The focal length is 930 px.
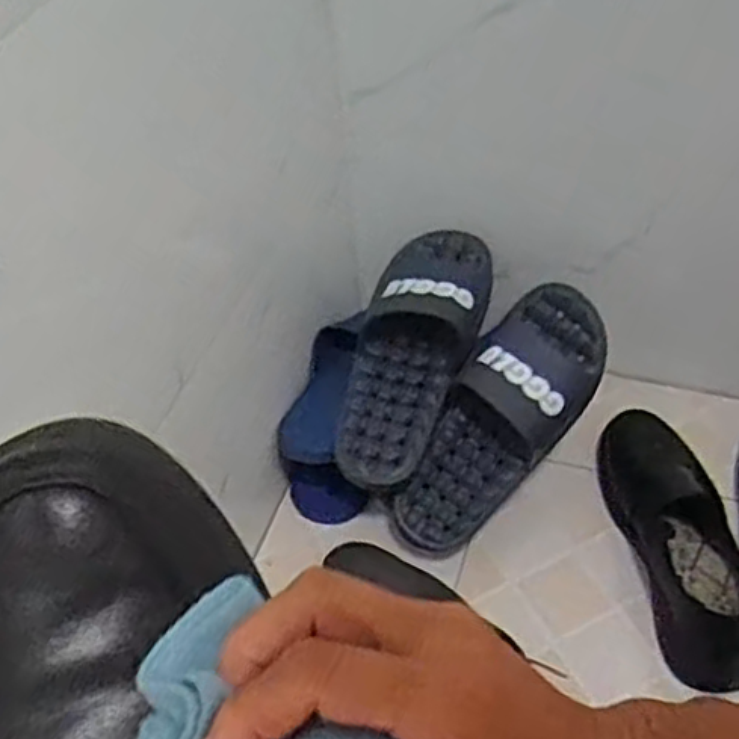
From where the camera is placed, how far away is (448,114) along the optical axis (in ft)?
2.967

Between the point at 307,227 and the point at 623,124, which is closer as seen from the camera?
the point at 623,124

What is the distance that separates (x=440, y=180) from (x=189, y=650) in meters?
0.757

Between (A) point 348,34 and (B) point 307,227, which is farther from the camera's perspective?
(B) point 307,227

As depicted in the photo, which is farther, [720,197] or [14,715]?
[720,197]

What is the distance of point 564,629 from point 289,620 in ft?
2.136

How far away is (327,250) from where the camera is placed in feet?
3.369

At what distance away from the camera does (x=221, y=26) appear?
86.3cm

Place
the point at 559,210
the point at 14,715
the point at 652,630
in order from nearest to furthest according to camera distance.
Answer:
the point at 14,715, the point at 652,630, the point at 559,210

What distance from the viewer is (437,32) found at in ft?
2.755

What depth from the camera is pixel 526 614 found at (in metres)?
0.864

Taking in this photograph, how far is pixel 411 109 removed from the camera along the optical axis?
0.911 metres

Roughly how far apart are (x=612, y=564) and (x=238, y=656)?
71.1cm

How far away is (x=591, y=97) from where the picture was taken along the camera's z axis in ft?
2.764

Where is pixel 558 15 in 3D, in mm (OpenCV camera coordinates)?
(162, -303, 783)

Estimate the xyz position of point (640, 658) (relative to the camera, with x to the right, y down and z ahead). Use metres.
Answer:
(0.247, 0.263, 0.837)

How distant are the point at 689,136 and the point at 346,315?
1.380 feet

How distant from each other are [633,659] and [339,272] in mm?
507

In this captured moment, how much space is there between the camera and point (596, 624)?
33.86 inches

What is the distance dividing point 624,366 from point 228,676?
856 mm

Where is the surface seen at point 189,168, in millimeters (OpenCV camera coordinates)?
(-185, -208, 964)

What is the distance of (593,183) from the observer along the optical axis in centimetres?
91.3

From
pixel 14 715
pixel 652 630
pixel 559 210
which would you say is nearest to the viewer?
pixel 14 715
